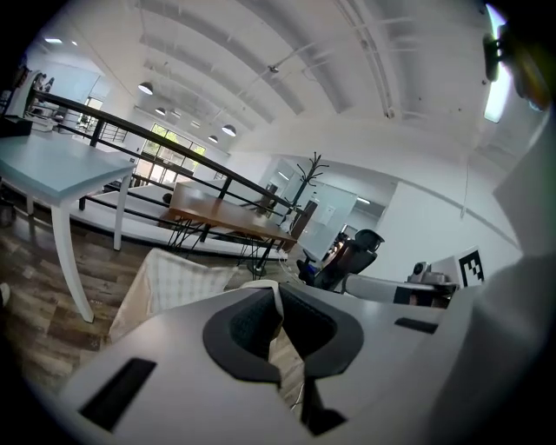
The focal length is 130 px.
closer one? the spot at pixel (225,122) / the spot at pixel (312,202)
the spot at pixel (312,202)

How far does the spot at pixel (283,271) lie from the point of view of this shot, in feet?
approximately 7.0 ft

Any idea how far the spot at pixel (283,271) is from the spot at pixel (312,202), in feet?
approximately 4.6 ft

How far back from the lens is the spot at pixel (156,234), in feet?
approximately 3.7 ft

